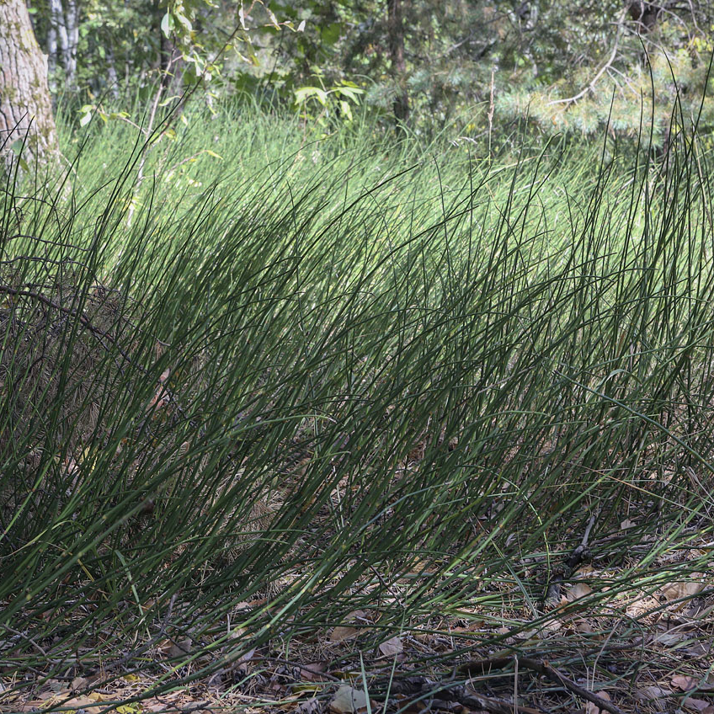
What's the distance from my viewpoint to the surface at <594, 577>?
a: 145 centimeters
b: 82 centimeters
a
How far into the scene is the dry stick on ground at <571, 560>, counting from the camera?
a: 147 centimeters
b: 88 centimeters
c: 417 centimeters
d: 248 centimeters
a
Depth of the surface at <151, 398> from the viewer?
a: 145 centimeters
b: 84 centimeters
a
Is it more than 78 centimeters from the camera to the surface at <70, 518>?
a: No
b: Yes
b
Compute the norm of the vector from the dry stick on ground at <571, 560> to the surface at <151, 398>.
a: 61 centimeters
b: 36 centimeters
a
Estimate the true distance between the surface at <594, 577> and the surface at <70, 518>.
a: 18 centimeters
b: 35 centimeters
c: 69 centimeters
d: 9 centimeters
c
